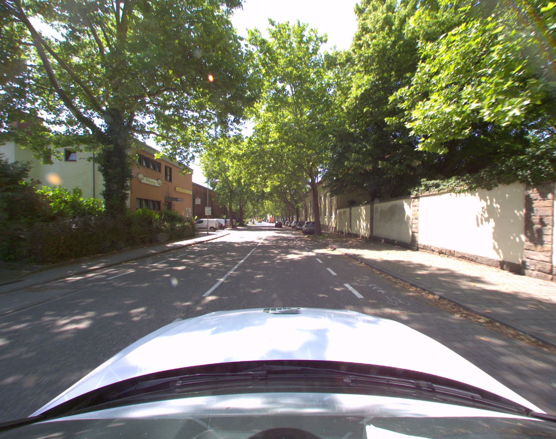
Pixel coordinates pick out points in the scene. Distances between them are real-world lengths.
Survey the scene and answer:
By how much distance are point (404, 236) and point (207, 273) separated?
10.2 metres

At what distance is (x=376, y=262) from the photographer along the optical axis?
25.4 ft

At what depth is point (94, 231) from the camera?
30.6 ft

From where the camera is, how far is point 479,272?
6.02 m

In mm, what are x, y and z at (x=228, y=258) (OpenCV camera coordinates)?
(-2070, 1595, 9546)

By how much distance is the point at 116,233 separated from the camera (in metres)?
10.6

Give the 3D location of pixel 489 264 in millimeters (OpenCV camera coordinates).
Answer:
(6330, 1340, 6840)

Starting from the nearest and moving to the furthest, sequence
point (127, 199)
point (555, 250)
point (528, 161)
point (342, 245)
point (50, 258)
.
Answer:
point (555, 250), point (528, 161), point (50, 258), point (127, 199), point (342, 245)

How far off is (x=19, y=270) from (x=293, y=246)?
1118 centimetres

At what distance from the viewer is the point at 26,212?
373 inches

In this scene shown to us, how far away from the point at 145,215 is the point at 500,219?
16597 mm

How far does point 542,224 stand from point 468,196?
8.20 feet

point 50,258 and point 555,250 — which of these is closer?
point 555,250

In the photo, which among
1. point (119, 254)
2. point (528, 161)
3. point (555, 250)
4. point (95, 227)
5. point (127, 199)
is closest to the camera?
point (555, 250)

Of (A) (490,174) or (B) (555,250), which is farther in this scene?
(A) (490,174)

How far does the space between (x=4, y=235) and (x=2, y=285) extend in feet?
10.5

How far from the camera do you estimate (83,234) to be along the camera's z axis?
28.7 feet

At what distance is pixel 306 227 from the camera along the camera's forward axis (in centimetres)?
2709

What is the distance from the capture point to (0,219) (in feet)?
26.2

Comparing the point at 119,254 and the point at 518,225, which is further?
the point at 119,254

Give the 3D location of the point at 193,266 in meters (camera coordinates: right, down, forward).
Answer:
(-2.92, 1.60, 7.89)

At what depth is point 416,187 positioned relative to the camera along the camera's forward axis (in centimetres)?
1087

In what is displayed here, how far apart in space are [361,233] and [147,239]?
15.3 m
